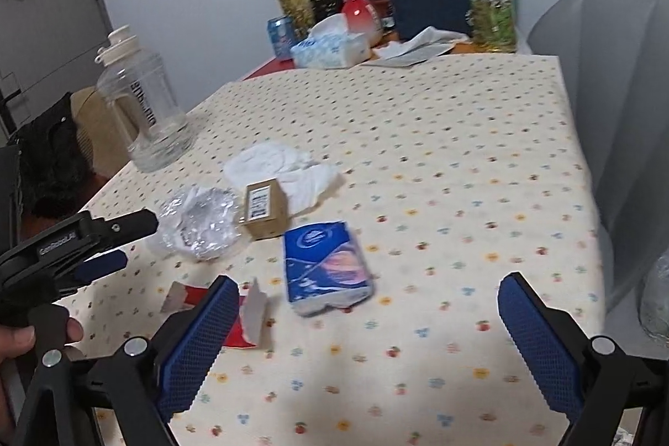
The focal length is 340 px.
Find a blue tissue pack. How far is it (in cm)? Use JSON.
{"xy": [324, 266], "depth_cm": 22.2}
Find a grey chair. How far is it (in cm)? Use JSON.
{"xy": [642, 110], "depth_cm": 43.5}
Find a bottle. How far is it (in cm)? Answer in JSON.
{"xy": [145, 110], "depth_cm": 42.1}
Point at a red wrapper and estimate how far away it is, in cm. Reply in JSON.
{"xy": [248, 333], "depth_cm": 19.1}
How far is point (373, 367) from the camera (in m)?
0.180
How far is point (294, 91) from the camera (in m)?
0.592
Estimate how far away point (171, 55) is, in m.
1.334
